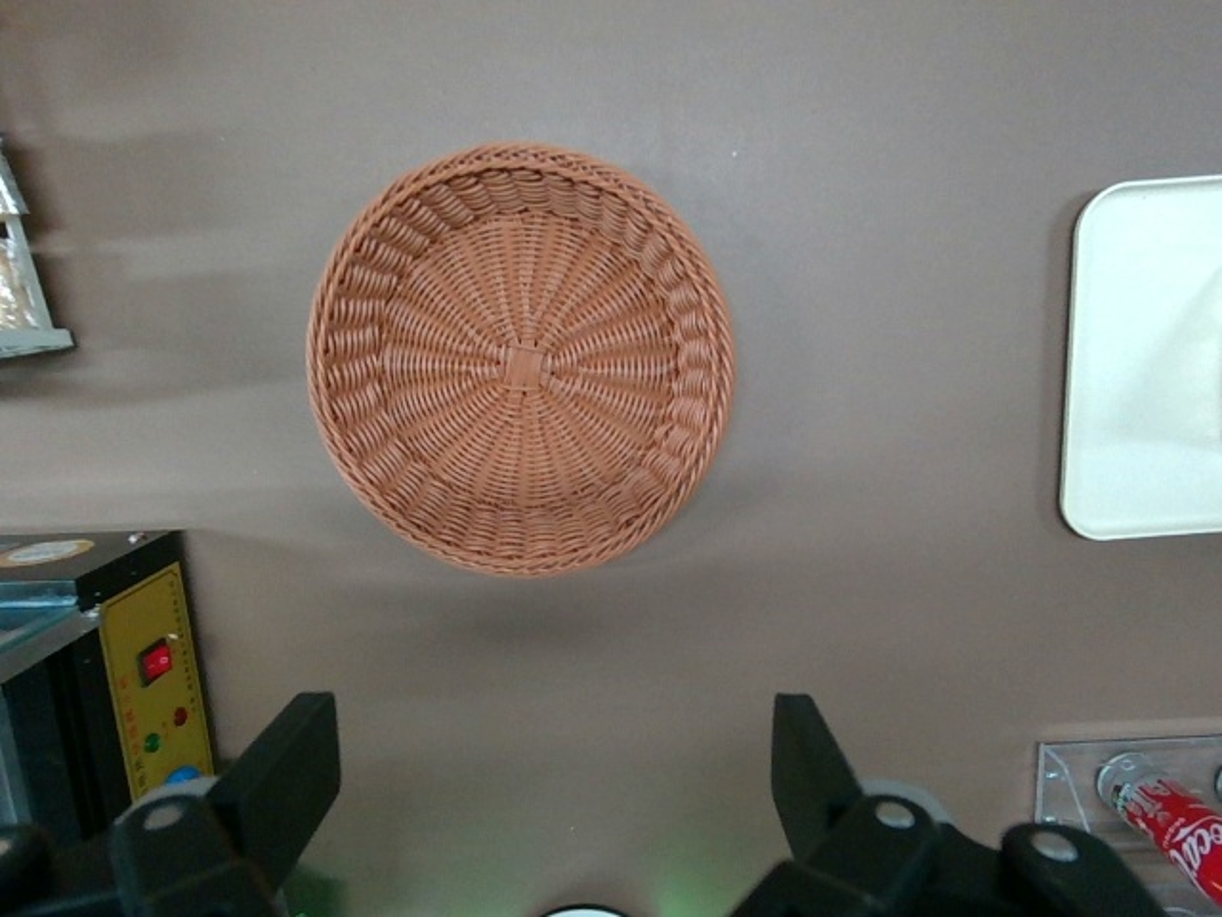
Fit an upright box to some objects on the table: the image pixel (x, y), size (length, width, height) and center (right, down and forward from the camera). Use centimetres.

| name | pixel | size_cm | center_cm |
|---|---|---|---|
| round wicker basket | [520, 358] | [28.3, 28.2, 5.5] | [-6.2, -6.5, 53.3] |

